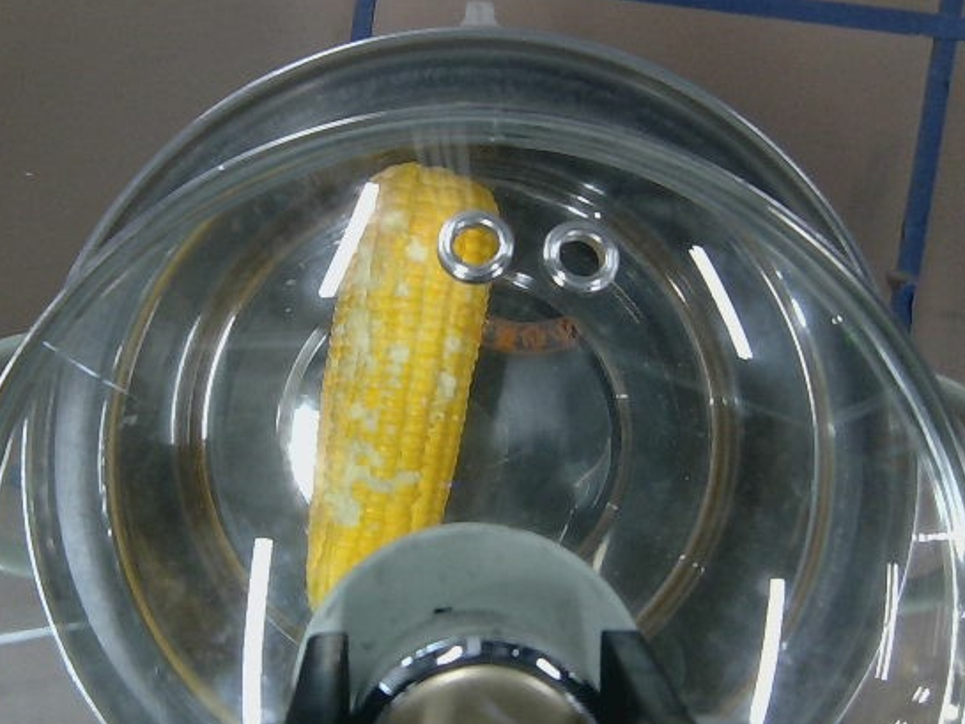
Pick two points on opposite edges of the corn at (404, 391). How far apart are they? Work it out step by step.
Physical size ≈ 4.5 cm
Opposite edges: (325, 376), (466, 404)
Size in the image = sqrt((466 - 325)^2 + (404 - 376)^2) = 144 px
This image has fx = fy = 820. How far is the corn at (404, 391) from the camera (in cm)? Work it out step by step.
Depth = focal length * physical size / size in the image = 820 * 4.5 / 144 = 25.6 cm
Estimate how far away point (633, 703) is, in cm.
13.1
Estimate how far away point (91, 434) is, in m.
0.225
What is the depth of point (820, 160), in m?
0.341
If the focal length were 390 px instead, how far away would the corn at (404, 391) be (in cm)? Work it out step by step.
Depth = focal length * physical size / size in the image = 390 * 4.5 / 144 = 12.2 cm
